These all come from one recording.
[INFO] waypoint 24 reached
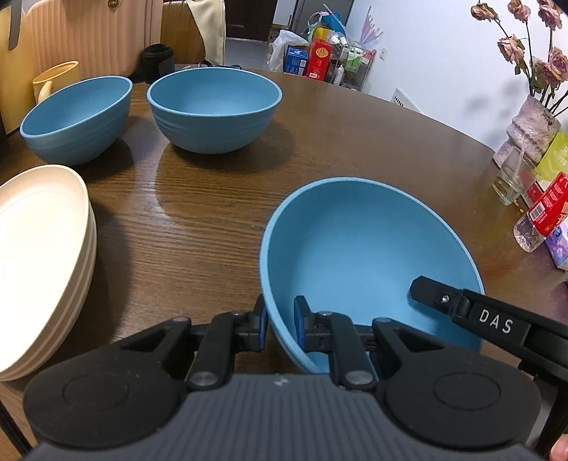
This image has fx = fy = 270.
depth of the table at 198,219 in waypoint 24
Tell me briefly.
Depth: 231 millimetres.
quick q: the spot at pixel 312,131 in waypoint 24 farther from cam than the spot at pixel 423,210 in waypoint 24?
yes
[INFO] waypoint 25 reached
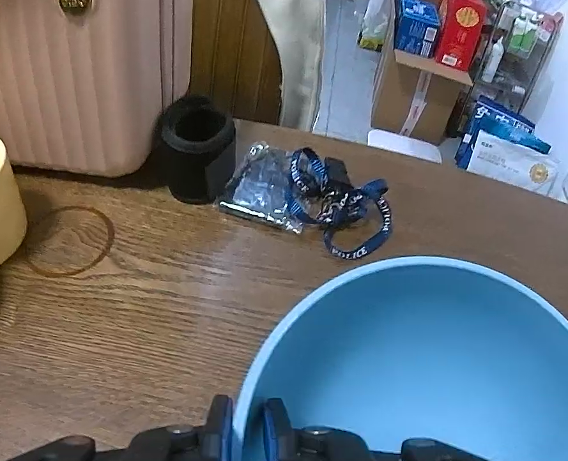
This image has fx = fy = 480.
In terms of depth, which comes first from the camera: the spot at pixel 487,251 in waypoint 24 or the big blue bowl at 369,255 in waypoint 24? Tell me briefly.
The big blue bowl at 369,255 in waypoint 24.
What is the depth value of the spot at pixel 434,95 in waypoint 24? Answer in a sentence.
Its depth is about 967 millimetres.
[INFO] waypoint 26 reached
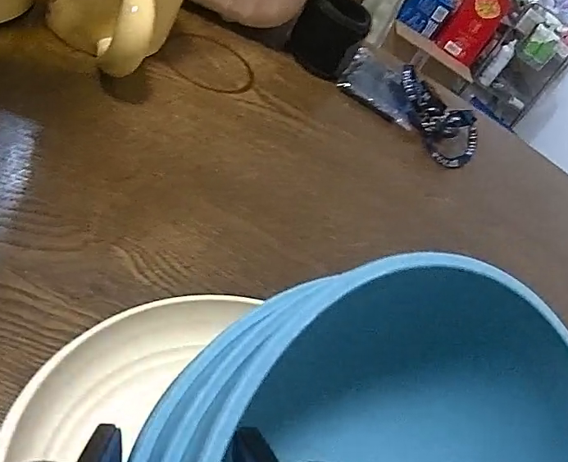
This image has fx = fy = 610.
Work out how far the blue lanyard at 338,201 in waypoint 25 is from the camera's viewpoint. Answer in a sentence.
The camera is 408 millimetres from the blue lanyard at 338,201 in waypoint 25.
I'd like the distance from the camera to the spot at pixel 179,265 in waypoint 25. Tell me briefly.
Around 360 millimetres.
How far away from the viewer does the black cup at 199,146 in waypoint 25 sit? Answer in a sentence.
The black cup at 199,146 in waypoint 25 sits about 365 millimetres away.
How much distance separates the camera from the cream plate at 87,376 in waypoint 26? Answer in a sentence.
I'd say 230 millimetres.
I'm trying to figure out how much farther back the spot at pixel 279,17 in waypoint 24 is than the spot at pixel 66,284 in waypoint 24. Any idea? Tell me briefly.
By about 3244 millimetres.
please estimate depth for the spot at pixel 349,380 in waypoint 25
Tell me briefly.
189 millimetres, roughly.
